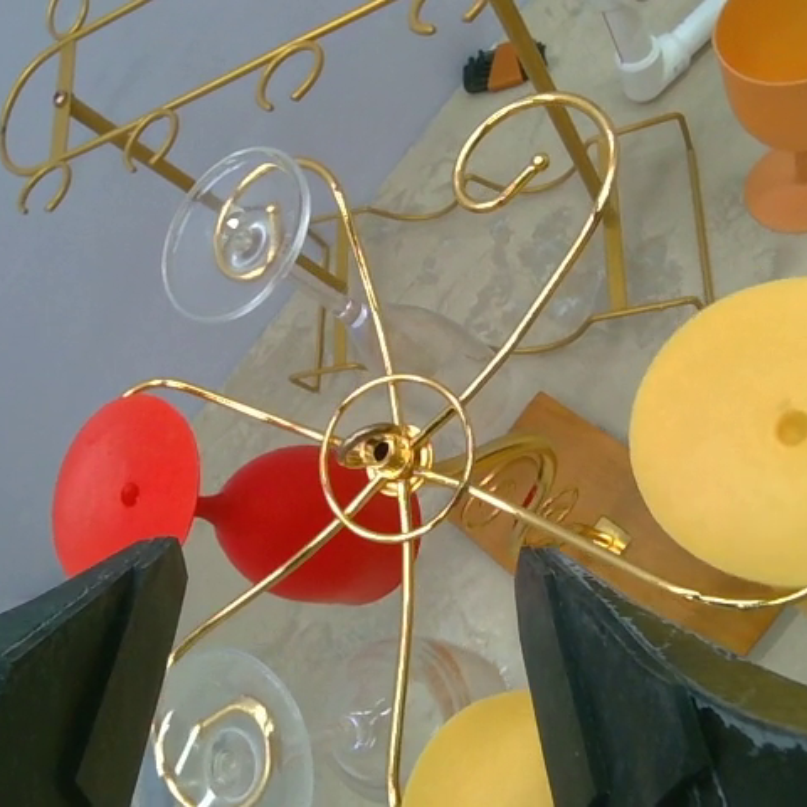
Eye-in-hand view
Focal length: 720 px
**How far to the side of the end effector does the curled hook near <305, 46> lie? No need to be exact.**
1 in left.

**Is the orange cup near <799, 49> less than 10 in from where the fingers end?**
No.

